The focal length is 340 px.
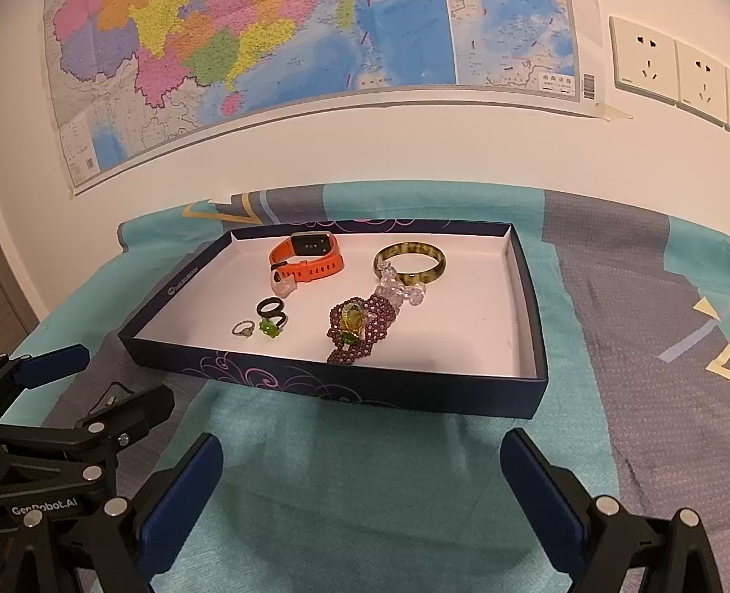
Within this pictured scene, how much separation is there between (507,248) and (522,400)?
0.180 metres

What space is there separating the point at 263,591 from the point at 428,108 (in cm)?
41.9

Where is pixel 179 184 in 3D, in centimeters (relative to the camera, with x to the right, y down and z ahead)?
(-29.3, -18.9, 46.7)

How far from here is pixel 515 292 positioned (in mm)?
245

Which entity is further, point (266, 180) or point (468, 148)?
point (266, 180)

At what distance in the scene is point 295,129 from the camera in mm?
381

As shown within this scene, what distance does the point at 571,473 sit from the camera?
7.1 centimetres

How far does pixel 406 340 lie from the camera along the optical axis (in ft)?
0.728

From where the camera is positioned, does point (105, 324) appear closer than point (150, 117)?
Yes

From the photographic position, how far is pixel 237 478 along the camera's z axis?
149mm

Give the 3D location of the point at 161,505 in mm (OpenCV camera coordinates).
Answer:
(-50, 49, 60)

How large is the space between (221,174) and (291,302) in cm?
28.8

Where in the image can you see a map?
(274, 39)

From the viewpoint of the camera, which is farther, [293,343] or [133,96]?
[133,96]

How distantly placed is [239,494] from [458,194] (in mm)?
347

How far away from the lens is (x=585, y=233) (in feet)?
1.064

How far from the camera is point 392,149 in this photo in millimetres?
367

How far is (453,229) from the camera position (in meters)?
0.303
